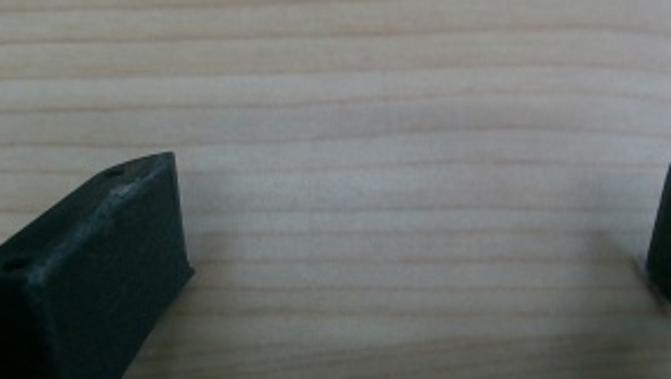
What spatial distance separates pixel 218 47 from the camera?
13.0 cm

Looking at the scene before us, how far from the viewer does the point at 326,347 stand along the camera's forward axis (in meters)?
0.100

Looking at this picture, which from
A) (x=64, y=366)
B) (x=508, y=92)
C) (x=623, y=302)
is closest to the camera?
(x=64, y=366)

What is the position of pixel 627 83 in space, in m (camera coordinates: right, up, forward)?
(0.070, 0.026, 0.116)

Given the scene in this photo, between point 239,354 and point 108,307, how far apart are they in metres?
0.035

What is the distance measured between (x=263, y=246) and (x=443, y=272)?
3.8cm

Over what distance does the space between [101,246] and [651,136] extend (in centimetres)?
11.3

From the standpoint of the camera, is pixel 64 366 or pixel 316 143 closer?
pixel 64 366

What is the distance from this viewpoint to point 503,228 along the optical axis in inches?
4.16

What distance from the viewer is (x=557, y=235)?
104mm

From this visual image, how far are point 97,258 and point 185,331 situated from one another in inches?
1.52

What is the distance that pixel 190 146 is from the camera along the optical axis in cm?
12.0

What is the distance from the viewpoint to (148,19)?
0.135 meters

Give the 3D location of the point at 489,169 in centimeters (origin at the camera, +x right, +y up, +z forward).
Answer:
(3.4, 0.4, 11.1)

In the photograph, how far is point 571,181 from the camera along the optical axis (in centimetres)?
10.8

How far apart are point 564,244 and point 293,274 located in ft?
0.186

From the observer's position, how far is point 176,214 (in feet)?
0.293

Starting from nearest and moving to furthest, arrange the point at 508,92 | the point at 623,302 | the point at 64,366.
the point at 64,366 → the point at 623,302 → the point at 508,92

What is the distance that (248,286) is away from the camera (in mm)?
106

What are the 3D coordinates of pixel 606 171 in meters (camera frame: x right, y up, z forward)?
(0.060, 0.004, 0.108)

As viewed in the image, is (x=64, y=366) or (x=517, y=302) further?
(x=517, y=302)

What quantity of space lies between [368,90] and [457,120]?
0.074 ft
